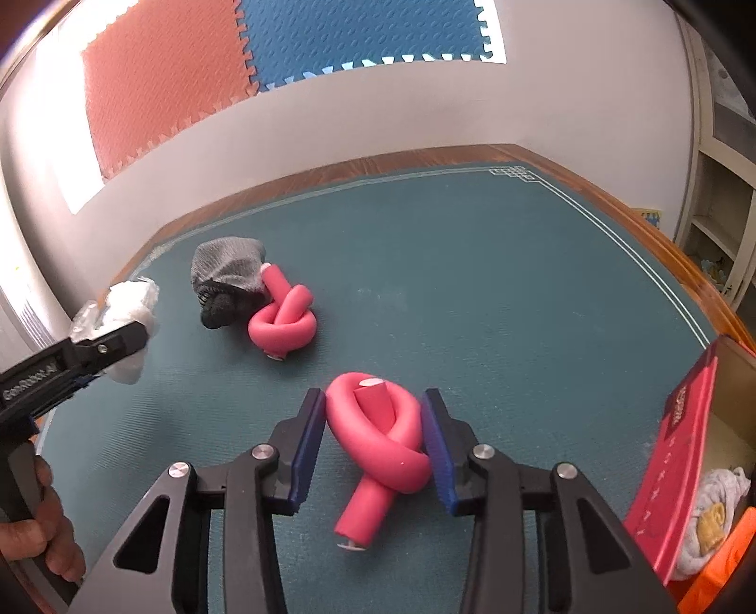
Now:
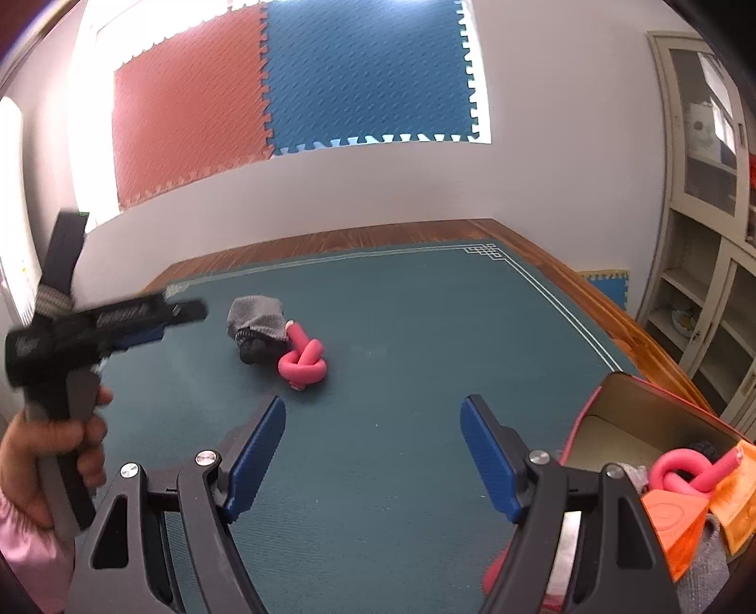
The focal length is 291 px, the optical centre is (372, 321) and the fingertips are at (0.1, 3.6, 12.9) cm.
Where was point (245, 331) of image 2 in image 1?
[208, 284]
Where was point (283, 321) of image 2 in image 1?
[259, 266]
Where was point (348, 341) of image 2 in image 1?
[352, 282]
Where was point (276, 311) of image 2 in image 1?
[250, 254]
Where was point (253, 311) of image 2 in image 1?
[221, 258]
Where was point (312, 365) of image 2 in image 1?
[294, 323]
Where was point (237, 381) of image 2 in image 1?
[206, 349]
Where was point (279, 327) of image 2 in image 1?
[252, 274]
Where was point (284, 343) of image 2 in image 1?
[258, 295]
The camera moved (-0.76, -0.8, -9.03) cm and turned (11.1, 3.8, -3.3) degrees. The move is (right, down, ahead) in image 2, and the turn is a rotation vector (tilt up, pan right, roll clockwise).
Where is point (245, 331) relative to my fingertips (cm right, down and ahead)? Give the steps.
In image 1: (208, 284)
Lens distortion: too large to triangulate
Depth by eye ≈ 28.0 cm
Right of the camera ≈ -13.0 cm
Down from the camera ≈ 1.0 cm
From the fingertips = (right, down, depth) - fingertips = (-13.0, 1.0, 28.0) - (0.1, 3.6, 12.9) = (-13.1, -2.6, 15.1) cm
Between the fingers? no
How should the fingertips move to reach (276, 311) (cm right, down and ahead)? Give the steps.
In image 1: (250, 254)
Lens distortion: too large to triangulate
Depth by eye ≈ 31.7 cm
Right of the camera ≈ -10.8 cm
Down from the camera ≈ -1.1 cm
From the fingertips = (right, down, depth) - fingertips = (-10.8, -1.1, 31.7) - (0.1, 3.6, 12.9) = (-10.9, -4.7, 18.8) cm
Between the fingers? no
